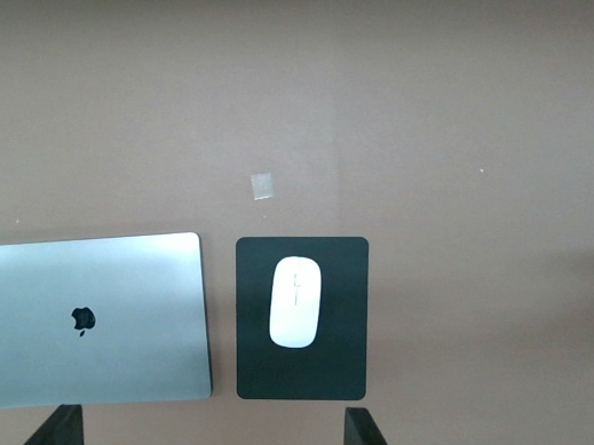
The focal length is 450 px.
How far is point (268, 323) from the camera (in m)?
0.56
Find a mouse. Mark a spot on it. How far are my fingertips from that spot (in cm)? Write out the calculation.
Where the fingertips would meet: at (214, 417), depth ≈ 16.4 cm
Mouse: at (297, 279), depth ≈ 53.2 cm
Ahead = object depth - fingertip depth = 53.2 - 16.4 = 36.8 cm
Right of the fingertips ≈ 7.5 cm
Down from the fingertips ≈ -2.6 cm
Straight-line distance = √(ahead² + right² + down²) = √(36.8² + 7.5² + (-2.6)²) = 37.6 cm
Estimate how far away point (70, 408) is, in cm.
14.4
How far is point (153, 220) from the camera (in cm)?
55.3
